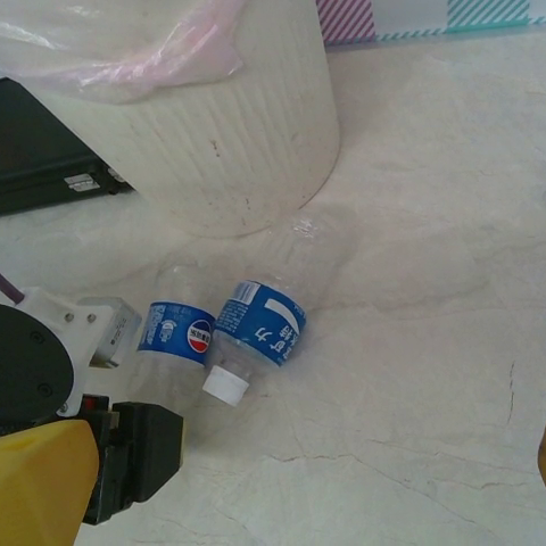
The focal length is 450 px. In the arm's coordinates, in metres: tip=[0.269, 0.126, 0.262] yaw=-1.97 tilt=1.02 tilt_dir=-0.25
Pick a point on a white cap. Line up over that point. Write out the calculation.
White cap: pixel (222, 383)
Where the gripper would land: (404, 511)
Error right in the picture ≈ -0.120 m
Error up in the picture ≈ 0.085 m
Picture right, in the arm's axes = (cos(yaw), sin(yaw)) = (cos(-1.97), sin(-1.97)) = (-0.389, -0.921)
Picture up, in the arm's axes = (-sin(yaw), cos(yaw)) = (0.921, -0.389)
Move = error right × picture right + error up × picture up = -0.120 × (-0.389, -0.921) + 0.085 × (0.921, -0.389) = (0.125, 0.077) m
New position = tip + move = (0.269, 0.126) + (0.125, 0.077) = (0.394, 0.203) m
Length of the move = √(0.125² + 0.077²) = 0.147 m
Lined up already (within 0.02 m)? 0.147 ≥ 0.02, so no
